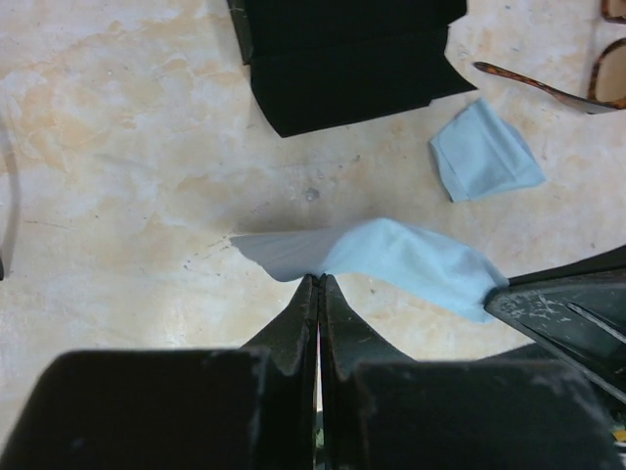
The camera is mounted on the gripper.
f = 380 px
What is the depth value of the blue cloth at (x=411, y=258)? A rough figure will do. 7 inches
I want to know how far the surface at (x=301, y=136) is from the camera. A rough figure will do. 10 inches
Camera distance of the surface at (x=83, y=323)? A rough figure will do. 9 inches
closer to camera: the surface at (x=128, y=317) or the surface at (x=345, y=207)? the surface at (x=128, y=317)
